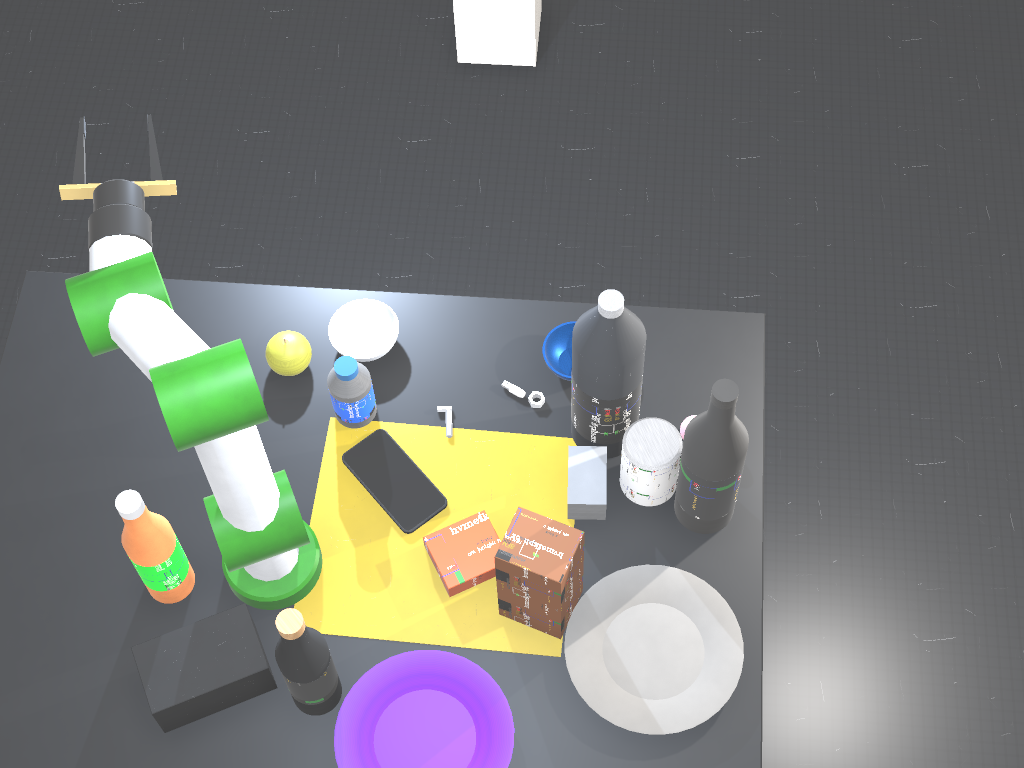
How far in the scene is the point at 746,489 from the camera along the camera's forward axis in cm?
204.2

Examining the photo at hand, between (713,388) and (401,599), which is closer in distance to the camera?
(713,388)

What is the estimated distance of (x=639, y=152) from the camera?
307.5cm

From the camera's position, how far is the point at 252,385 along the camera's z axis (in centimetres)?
165.1

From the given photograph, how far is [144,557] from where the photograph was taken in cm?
186.2

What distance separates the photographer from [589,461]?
201.6cm

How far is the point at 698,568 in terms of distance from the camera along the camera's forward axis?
1989 millimetres

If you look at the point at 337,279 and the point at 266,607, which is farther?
the point at 337,279

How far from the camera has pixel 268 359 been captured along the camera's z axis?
2.111 metres

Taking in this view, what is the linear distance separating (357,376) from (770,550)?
935 mm

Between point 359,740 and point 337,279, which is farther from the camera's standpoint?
point 337,279

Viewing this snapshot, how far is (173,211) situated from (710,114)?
3.468 feet

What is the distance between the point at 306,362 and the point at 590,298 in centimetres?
90.7

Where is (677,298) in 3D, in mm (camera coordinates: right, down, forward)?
(302, -156, 2906)

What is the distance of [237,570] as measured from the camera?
77.33 inches

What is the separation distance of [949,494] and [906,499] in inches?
2.92

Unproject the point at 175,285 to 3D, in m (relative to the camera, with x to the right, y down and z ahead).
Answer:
(-0.470, -0.138, 2.221)
